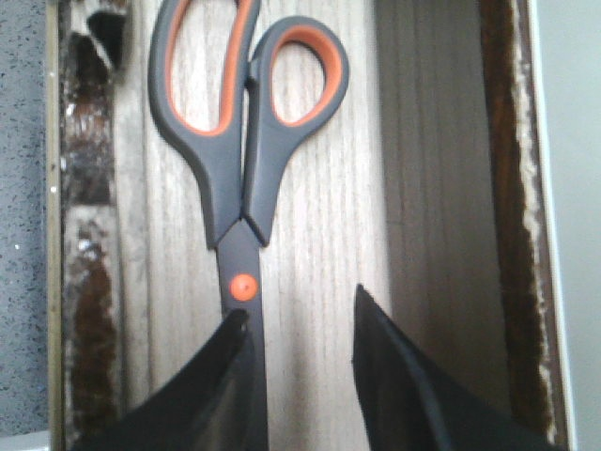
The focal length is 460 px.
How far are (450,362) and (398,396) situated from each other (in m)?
0.157

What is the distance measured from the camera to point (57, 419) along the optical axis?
0.294ft

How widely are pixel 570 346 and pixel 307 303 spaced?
0.095 metres

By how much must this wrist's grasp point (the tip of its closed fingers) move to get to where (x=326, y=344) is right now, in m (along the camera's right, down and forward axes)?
(0.009, 0.021, 0.074)

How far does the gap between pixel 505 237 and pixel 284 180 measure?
87 mm

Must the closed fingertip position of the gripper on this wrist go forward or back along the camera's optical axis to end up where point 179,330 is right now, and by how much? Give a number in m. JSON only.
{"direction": "forward", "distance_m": 0.044}

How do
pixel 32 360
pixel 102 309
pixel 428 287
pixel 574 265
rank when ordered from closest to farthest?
pixel 102 309 → pixel 574 265 → pixel 428 287 → pixel 32 360

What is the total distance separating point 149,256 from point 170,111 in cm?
5.0

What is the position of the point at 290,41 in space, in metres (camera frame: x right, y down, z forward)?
(-0.003, -0.070, 0.188)

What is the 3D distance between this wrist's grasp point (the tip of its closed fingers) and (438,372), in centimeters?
4.1

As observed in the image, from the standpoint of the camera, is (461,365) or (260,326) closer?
(260,326)

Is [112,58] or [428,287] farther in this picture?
[428,287]

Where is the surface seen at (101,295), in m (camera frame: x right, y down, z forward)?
(-0.038, 0.016, 0.090)

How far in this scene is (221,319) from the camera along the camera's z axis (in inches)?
6.61

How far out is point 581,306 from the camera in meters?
0.116

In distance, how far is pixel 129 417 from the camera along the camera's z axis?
7.0cm

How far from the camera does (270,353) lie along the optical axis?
0.579 ft

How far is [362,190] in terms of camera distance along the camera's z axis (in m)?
0.207

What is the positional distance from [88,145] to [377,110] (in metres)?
0.143

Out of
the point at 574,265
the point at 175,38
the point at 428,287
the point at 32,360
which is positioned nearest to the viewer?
the point at 574,265

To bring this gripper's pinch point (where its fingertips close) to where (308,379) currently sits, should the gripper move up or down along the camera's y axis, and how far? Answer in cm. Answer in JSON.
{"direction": "down", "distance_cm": 3.3}

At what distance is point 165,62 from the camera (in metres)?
0.163

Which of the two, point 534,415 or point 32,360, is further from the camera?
point 32,360

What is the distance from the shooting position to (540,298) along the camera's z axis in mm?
121

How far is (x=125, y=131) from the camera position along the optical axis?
109 mm

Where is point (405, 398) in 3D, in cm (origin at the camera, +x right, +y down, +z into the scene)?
(1.7, 2.9, 7.4)

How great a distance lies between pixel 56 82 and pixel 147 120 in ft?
0.179
